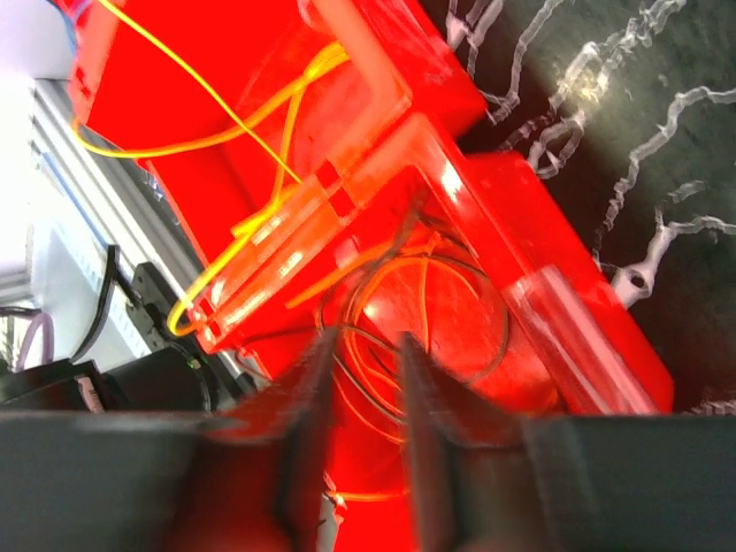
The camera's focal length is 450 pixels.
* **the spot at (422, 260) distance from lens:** 20.1 cm.
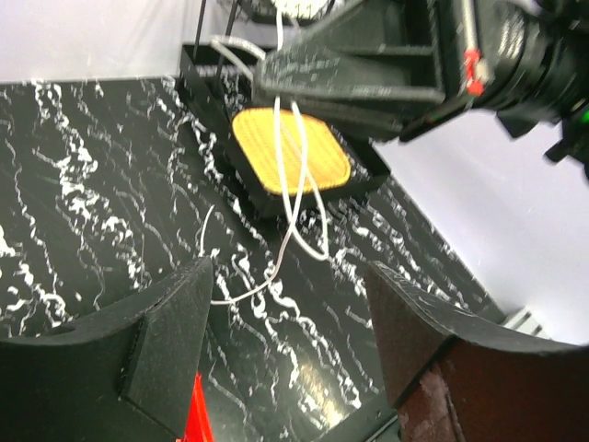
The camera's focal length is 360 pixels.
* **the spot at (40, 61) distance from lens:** 59.1 cm.
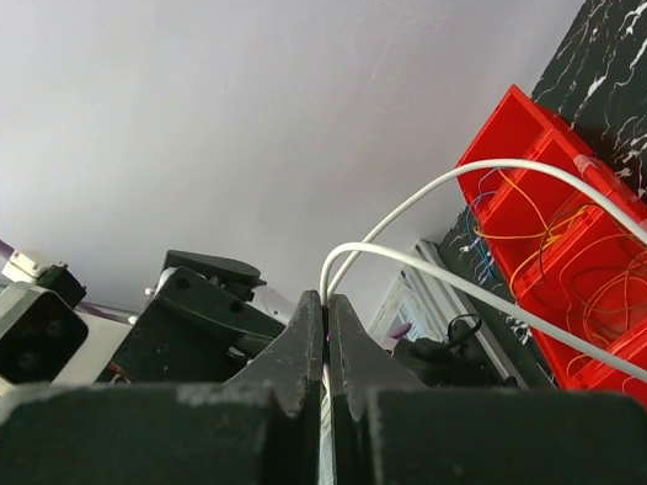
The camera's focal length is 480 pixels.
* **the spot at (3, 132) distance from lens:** 68.4 cm.
